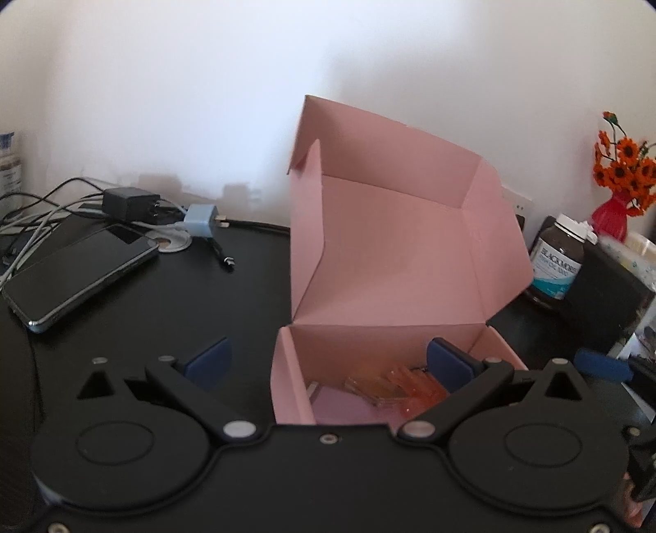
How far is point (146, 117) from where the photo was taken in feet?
1.074

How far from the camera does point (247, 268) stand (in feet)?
1.047

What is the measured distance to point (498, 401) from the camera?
7.7 centimetres

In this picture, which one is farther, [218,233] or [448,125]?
[448,125]

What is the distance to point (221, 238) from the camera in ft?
1.186

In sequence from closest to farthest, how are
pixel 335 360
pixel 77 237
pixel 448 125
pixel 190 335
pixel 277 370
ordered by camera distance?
1. pixel 277 370
2. pixel 335 360
3. pixel 190 335
4. pixel 77 237
5. pixel 448 125

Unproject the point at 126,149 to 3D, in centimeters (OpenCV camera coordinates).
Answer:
(-28.7, -16.8, 33.9)

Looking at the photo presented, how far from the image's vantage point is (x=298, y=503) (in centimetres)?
4.0

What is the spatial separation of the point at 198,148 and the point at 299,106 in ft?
0.494

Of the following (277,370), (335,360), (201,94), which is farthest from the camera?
(201,94)

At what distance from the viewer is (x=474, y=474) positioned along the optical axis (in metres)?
0.043

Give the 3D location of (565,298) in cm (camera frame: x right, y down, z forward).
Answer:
(47.2, 6.1, 47.9)

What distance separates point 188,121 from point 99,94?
0.501ft

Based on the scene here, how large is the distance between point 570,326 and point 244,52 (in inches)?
27.15

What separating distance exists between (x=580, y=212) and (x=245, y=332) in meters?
0.884

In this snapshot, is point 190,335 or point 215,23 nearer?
point 190,335

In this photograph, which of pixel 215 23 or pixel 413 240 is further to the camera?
pixel 215 23

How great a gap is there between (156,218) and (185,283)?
128mm

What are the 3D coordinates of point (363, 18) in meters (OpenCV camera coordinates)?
(0.047, -0.353, 0.326)

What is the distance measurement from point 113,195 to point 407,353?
1.164 ft

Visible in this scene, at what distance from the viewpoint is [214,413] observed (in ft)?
0.211

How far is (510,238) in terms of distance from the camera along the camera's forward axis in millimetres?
220

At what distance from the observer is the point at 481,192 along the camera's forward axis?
0.252 metres
